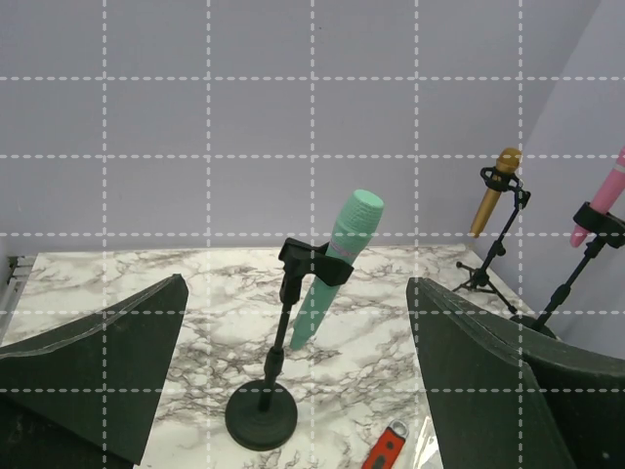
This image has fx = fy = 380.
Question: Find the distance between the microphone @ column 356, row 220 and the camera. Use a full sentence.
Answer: Looking through the camera, the microphone @ column 356, row 220 is about 15.8 in away.

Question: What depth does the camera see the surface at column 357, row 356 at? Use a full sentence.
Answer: The distance between the lens and the surface at column 357, row 356 is 28.4 in.

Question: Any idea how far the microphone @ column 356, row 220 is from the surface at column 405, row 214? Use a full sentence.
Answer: The distance from the microphone @ column 356, row 220 to the surface at column 405, row 214 is 26.3 in.

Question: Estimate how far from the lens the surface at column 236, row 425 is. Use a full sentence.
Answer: The surface at column 236, row 425 is at a depth of 21.6 in.

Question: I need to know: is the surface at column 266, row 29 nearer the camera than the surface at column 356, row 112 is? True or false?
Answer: true

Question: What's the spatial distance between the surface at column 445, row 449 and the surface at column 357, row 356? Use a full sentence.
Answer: The real-world distance between the surface at column 445, row 449 and the surface at column 357, row 356 is approximately 25.0 in.

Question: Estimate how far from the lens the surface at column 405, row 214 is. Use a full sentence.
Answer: Relative to the camera, the surface at column 405, row 214 sits at a depth of 40.8 in.

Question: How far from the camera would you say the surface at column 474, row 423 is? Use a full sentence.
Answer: The estimated depth of the surface at column 474, row 423 from the camera is 3.5 in.

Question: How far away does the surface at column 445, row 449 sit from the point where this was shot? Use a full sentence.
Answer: The distance between the camera and the surface at column 445, row 449 comes out to 4.3 in.

